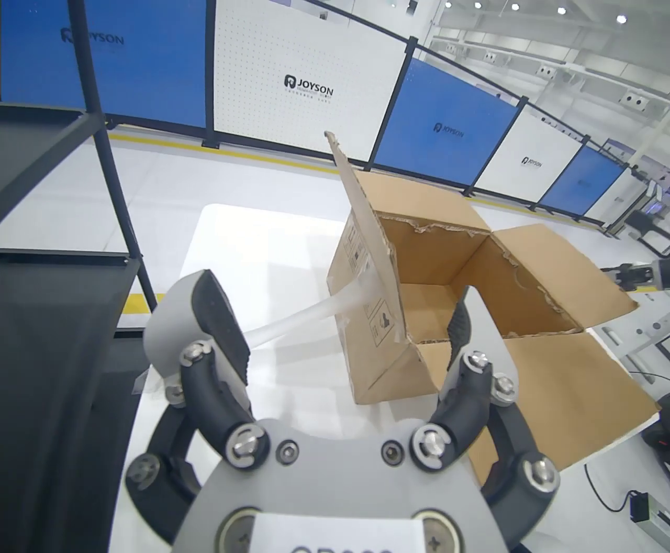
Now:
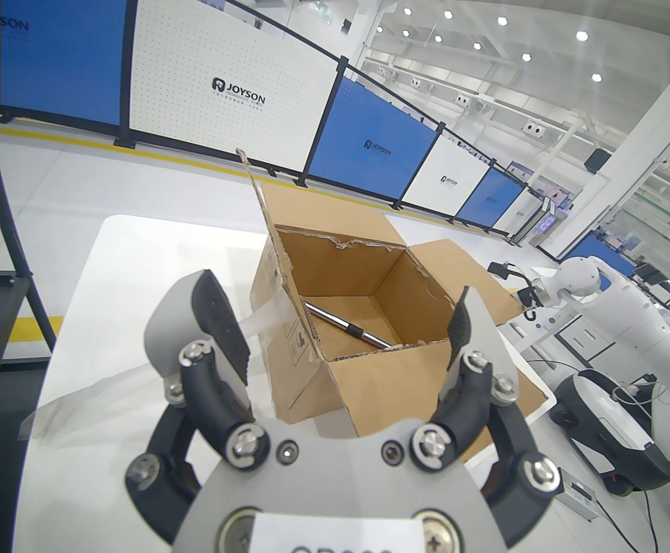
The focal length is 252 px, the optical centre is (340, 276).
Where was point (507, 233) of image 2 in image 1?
[603, 223]
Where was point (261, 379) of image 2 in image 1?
[338, 359]
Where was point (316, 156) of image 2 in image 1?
[383, 144]
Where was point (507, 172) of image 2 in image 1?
[603, 150]
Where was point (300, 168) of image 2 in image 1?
[366, 158]
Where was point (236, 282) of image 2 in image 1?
[314, 266]
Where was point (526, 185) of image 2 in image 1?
[627, 166]
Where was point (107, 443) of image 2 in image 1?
hidden
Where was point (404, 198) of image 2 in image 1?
[477, 183]
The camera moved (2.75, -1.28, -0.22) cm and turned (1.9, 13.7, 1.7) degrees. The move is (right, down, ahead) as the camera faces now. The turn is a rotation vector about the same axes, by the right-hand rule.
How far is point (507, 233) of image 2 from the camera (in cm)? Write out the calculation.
In image 1: (603, 223)
Lens distortion: too large to triangulate
Depth ≈ 479.6 cm
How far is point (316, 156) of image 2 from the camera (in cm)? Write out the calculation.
In image 1: (383, 144)
Lens distortion: small
Without the rotation = (383, 144) rotated by (-1.9, -13.7, -1.7) degrees = (318, 155)
Shift in x = 318 - 316 = 2 px, too small to triangulate
Depth ≈ 252.1 cm
